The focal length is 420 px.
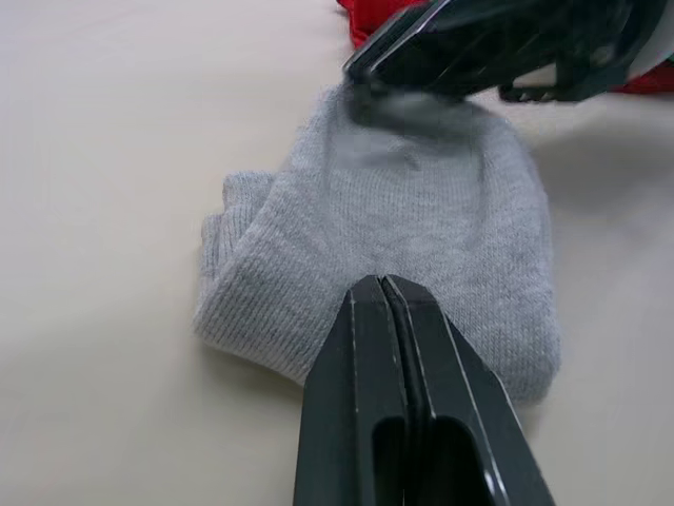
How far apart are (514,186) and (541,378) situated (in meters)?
0.06

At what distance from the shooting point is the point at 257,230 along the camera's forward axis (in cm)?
9.1

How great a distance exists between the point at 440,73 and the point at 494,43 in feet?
0.06

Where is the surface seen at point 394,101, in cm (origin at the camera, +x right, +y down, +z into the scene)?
(2.1, -5.5, 15.1)

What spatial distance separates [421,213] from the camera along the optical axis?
0.415 feet

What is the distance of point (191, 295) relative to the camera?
0.10 meters

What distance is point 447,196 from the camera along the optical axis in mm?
131

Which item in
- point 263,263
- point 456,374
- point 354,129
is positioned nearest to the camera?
point 456,374

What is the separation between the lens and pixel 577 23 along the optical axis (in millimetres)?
131

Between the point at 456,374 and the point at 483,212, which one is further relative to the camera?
the point at 483,212

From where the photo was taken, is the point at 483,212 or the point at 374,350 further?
the point at 483,212

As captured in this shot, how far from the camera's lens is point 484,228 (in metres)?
0.11

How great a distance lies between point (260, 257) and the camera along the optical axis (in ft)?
0.29

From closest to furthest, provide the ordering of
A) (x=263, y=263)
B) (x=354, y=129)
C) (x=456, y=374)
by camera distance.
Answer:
(x=456, y=374) < (x=263, y=263) < (x=354, y=129)

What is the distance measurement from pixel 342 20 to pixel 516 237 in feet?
0.99

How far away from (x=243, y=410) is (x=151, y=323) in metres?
0.03

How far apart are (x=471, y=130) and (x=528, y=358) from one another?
94 millimetres

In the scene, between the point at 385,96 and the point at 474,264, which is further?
the point at 385,96

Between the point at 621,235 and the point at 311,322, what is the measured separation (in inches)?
4.79

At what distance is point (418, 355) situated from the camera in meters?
0.07

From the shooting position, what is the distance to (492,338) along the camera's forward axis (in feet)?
0.29

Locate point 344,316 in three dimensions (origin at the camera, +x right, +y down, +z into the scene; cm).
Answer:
(0.1, 1.1, 7.3)

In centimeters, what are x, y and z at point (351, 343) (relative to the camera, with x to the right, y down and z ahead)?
(0.2, 1.5, 6.7)
